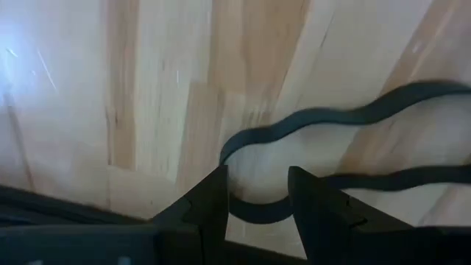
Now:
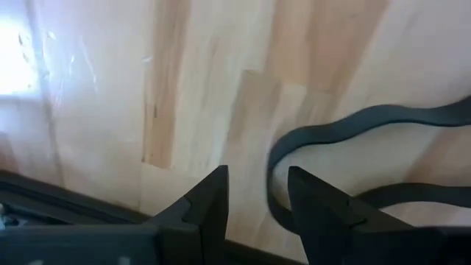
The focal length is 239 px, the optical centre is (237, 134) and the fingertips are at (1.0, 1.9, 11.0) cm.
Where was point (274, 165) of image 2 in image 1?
[225, 163]
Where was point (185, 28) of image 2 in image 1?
[135, 44]
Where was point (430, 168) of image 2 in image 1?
[357, 160]
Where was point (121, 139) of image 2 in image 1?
[87, 144]
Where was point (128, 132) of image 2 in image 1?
[92, 138]
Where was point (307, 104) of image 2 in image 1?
[248, 109]
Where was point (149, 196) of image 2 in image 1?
[118, 196]
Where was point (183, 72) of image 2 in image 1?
[138, 83]
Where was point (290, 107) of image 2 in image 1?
[233, 113]
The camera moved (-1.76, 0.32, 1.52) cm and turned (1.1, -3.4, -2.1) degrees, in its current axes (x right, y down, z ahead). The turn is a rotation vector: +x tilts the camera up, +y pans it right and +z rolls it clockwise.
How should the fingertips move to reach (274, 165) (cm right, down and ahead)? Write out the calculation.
In image 1: (225, 163)
Lens distortion: small
Corrected for the turn = (225, 163) rotated by (-1.1, 3.4, 2.1) degrees = (238, 167)
Disparity in x = 238 - 274 = -36 px
Pixels from centre = 238 - 237 = 1 px
Depth = (focal length × move right - pixels from centre × move ahead) / disparity = (239 × (-1.76) - 1 × 1.52) / (-36) = (-420.64 - 1.52) / (-36) = -422.16 / (-36) = 11.7 cm
Right of the camera = (x - centre x) × depth / focal length = (274 - 237) × 11.7 / 239 = 1.8 cm
Down from the camera = (y - centre y) × depth / focal length = (165 - 134) × 11.7 / 239 = 1.5 cm
Offset = (right, down, depth) - fingertips = (1.8, 1.5, 11.7) - (1.0, 1.9, 11.0) = (0.8, -0.4, 0.7) cm
Would closing now pinch that exact spot? maybe
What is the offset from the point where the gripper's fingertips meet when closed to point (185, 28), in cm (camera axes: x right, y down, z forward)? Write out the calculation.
In image 1: (135, 44)
Lens distortion: small
Corrected for the turn = (135, 44) rotated by (-1.1, 3.4, 2.1) degrees = (155, 48)
Disparity in x = 155 - 185 = -30 px
Pixels from centre = 155 - 237 = -82 px
Depth = (focal length × move right - pixels from centre × move ahead) / disparity = (239 × (-1.76) - (-82) × 1.52) / (-30) = (-420.64 - (-124.64)) / (-30) = -296 / (-30) = 9.9 cm
Right of the camera = (x - centre x) × depth / focal length = (185 - 237) × 9.9 / 239 = -2.2 cm
Down from the camera = (y - centre y) × depth / focal length = (28 - 134) × 9.9 / 239 = -4.4 cm
Offset = (right, down, depth) - fingertips = (-2.2, -4.4, 9.9) - (1.0, 1.9, 11.0) = (-3.2, -6.3, -1.1) cm
Would closing now pinch that exact spot? no
